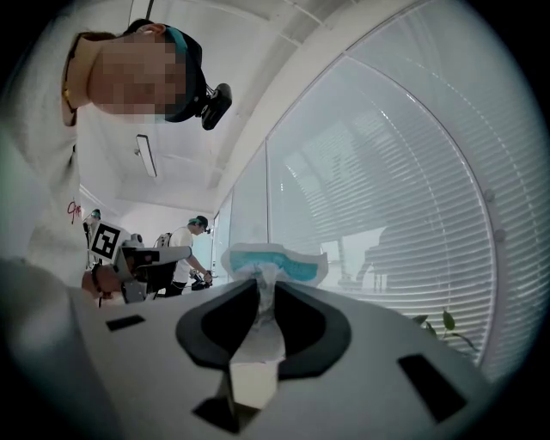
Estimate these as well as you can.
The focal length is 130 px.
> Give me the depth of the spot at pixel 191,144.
Its depth is about 228.9 centimetres.
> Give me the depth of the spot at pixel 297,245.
Its depth is about 73.8 centimetres.
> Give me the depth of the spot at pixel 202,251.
Its depth is about 340.2 centimetres.
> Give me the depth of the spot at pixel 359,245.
Its depth is about 44.5 centimetres.
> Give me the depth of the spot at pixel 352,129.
Its depth is about 49.4 centimetres.
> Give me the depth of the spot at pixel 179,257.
Its depth is about 22.3 centimetres.
